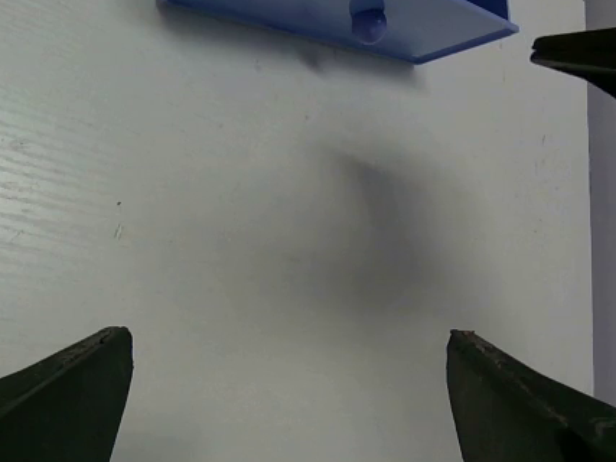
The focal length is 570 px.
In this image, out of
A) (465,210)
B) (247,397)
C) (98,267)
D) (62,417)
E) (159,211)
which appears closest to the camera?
(62,417)

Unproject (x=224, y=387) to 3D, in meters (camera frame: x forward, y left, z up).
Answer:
(0.264, 0.040, -0.074)

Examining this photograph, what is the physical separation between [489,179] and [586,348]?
30.9 cm

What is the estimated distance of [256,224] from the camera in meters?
0.292

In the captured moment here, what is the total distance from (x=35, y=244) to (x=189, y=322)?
0.247 feet

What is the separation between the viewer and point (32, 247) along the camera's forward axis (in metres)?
0.207

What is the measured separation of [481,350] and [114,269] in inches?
6.31

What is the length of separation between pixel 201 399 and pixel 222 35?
178 mm

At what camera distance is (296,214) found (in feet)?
1.036

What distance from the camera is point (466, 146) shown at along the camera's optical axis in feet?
1.576

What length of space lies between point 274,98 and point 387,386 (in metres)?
0.191

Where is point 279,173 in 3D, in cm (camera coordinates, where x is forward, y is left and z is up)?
(30.9, 1.6, 3.0)

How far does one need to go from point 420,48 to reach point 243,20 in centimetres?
14.1

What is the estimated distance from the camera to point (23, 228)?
0.206 meters

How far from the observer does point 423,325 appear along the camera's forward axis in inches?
15.78

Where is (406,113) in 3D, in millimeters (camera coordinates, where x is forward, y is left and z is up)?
(413, -70, 83)

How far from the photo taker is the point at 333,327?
0.329 metres

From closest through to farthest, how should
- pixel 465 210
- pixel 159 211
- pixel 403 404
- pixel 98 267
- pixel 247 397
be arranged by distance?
1. pixel 98 267
2. pixel 159 211
3. pixel 247 397
4. pixel 403 404
5. pixel 465 210

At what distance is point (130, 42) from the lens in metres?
0.250

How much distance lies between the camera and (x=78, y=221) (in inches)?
8.73

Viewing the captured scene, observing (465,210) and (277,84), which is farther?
(465,210)

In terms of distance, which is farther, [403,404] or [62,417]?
[403,404]

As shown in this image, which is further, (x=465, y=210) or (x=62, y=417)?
(x=465, y=210)
